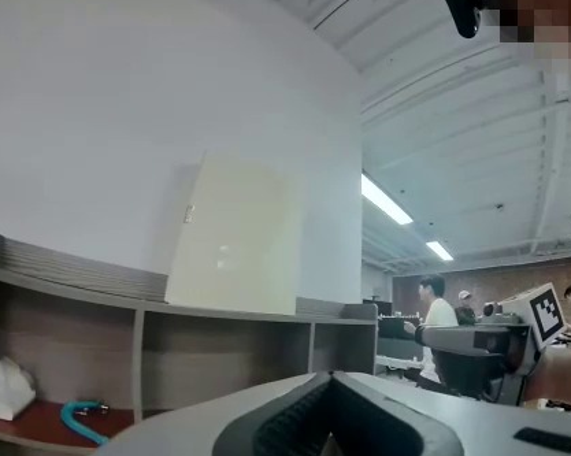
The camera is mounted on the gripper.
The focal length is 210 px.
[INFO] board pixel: [233, 237]
